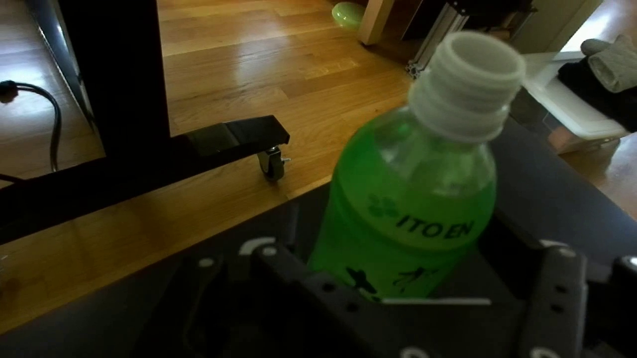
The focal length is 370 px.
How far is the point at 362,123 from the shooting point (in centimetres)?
114.3

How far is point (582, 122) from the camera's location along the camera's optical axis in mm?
1227

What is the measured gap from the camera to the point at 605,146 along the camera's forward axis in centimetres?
141.0

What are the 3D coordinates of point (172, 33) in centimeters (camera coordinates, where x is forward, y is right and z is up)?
(118.5, -48.1, 47.7)

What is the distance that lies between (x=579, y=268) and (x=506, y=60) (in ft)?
0.217

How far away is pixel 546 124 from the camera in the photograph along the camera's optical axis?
1285 millimetres

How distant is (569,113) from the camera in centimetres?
124.3

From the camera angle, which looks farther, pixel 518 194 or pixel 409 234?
pixel 518 194

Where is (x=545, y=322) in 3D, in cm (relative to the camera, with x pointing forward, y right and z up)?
(7.9, 4.9, -3.1)

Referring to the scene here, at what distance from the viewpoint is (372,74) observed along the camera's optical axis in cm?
132.8

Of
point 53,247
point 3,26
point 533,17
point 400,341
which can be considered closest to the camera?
point 400,341

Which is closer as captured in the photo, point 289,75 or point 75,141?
point 75,141

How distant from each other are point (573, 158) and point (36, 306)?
61.56 inches

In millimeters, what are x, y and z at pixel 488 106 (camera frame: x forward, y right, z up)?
(108, 49, 22)

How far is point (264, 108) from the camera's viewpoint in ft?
3.509

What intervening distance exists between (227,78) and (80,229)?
0.598 meters

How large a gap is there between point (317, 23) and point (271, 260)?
4.876ft

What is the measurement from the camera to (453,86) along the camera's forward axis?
10.9cm

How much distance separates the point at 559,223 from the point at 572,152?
1.156 m

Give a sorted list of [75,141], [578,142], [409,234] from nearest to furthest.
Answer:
[409,234]
[75,141]
[578,142]

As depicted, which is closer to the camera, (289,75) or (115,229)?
(115,229)

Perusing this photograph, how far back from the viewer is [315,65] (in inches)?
49.98

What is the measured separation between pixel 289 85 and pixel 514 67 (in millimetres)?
1097
